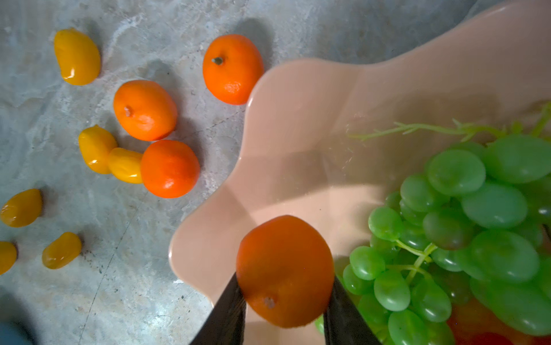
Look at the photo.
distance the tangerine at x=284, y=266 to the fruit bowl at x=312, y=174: 0.07 m
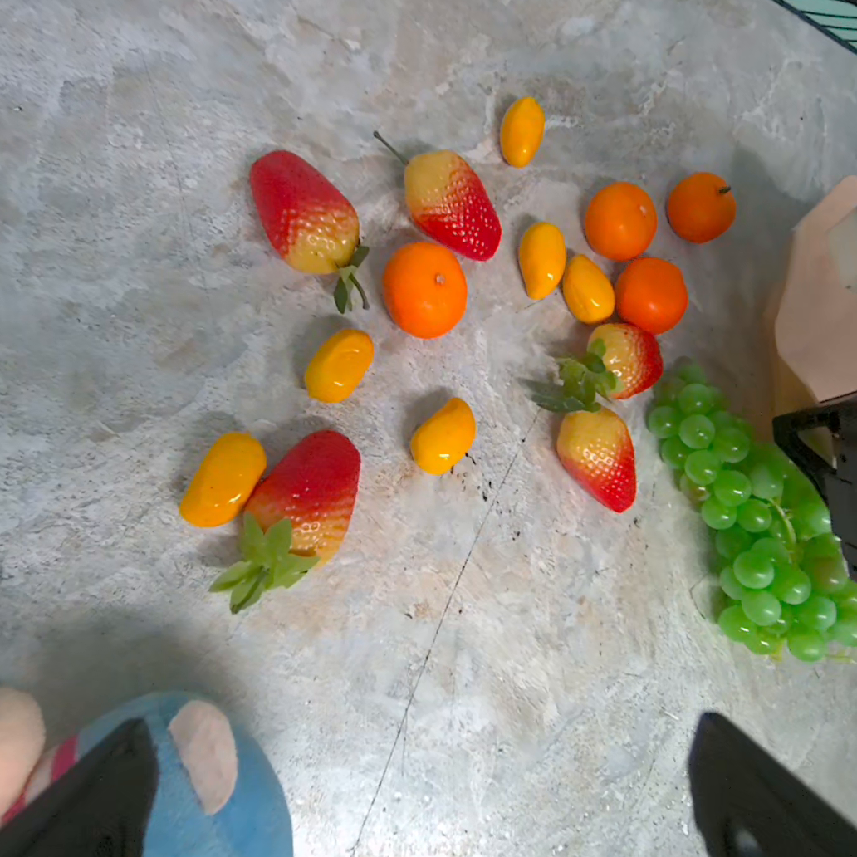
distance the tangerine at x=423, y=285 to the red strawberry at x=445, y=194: 0.05 m
